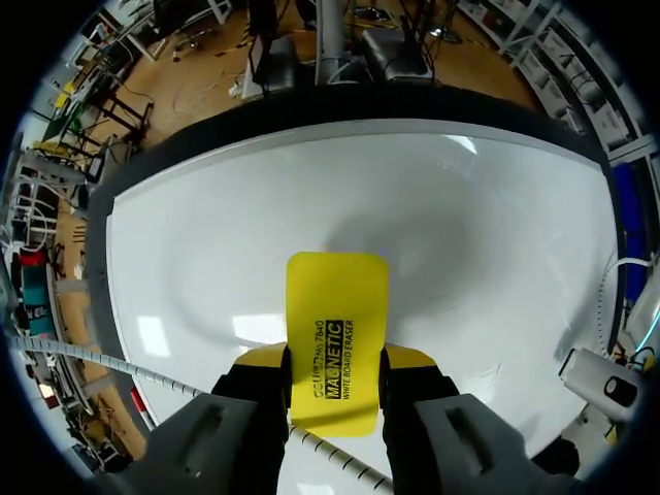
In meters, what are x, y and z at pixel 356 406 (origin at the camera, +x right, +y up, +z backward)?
(0.010, -0.076, -0.087)

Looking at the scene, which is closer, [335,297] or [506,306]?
[335,297]

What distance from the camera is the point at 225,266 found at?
0.16 metres

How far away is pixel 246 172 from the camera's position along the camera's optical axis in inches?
6.39

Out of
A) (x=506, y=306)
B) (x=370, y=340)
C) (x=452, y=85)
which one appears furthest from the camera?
(x=452, y=85)

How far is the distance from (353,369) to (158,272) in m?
0.20

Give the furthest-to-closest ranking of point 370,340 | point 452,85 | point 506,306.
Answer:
point 452,85, point 506,306, point 370,340

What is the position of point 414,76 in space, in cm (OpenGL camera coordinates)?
(31.2, 69.6, -61.0)

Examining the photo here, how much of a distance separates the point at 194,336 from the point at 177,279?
5.5cm

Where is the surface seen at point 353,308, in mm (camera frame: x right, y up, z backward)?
(8, -24, -92)

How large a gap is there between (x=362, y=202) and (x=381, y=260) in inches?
2.95

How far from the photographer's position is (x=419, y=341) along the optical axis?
0.15 metres

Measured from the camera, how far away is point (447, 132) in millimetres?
157

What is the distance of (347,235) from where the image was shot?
15.8 cm

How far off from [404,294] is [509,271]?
108mm

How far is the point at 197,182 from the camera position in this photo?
16.4cm

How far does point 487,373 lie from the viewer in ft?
0.49

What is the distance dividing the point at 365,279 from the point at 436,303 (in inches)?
3.67

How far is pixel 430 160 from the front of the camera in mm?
157

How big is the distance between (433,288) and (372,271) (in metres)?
0.09

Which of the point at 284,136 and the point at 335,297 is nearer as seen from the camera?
the point at 335,297

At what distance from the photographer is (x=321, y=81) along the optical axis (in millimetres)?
638
